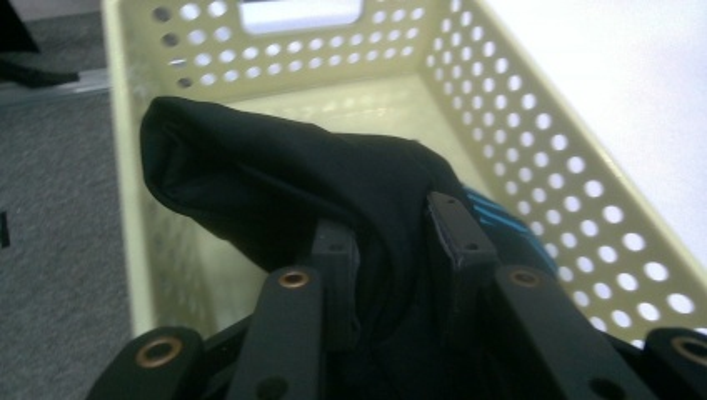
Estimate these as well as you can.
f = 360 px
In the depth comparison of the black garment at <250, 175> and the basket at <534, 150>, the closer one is the black garment.
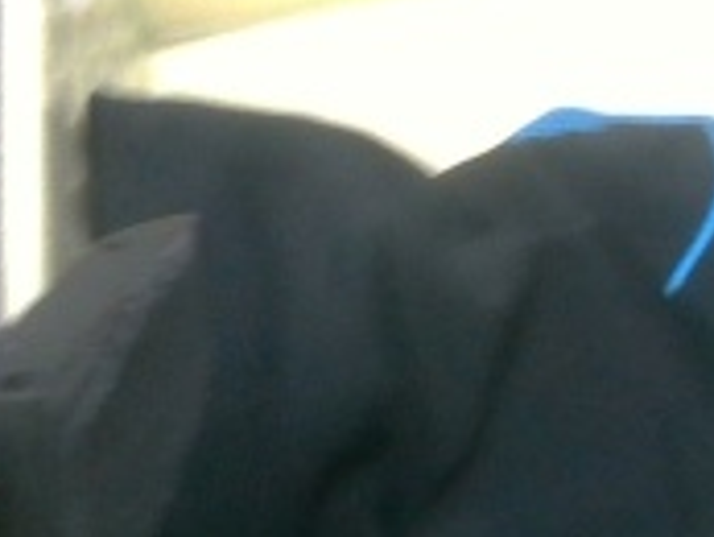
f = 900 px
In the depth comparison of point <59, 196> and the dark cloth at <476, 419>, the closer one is point <59, 196>.
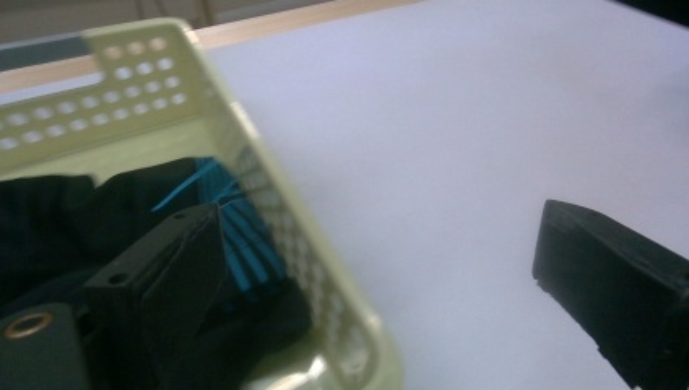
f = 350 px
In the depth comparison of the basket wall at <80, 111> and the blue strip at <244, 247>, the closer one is the blue strip.
